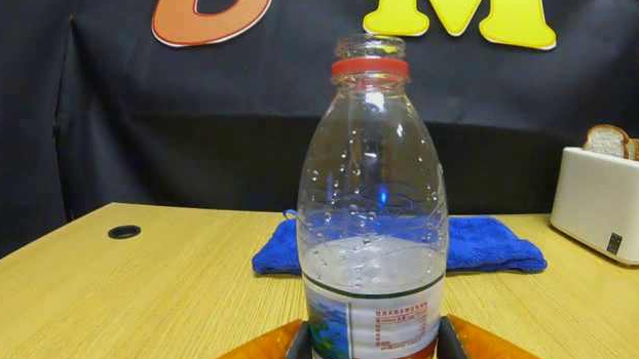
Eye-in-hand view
lens-to-tabletop located at (135, 308) distance	241mm
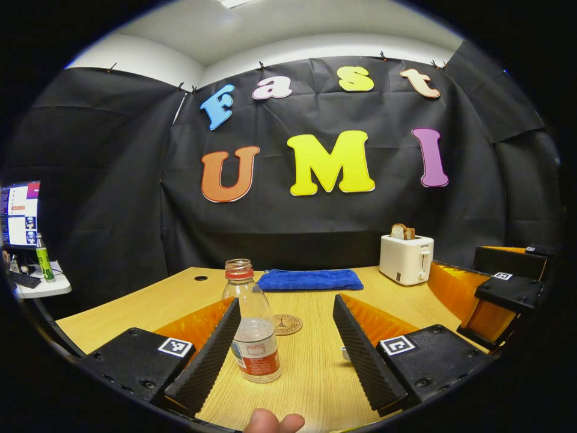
lens-to-coaster located at (286, 324) distance	334mm
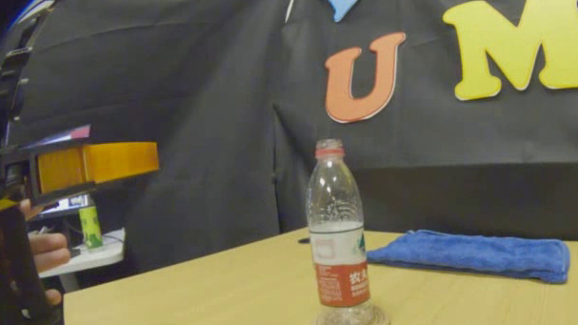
lens-to-folded blue towel located at (475, 253) distance	383mm
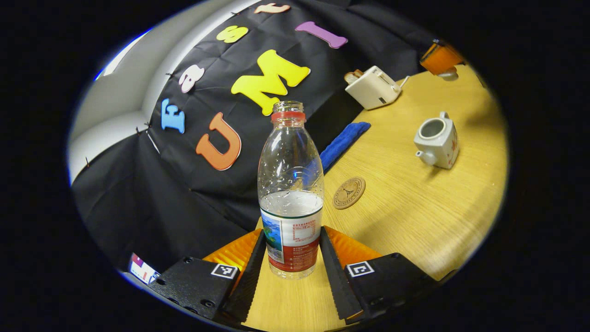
lens-to-single wooden table located at (415, 217) distance	126mm
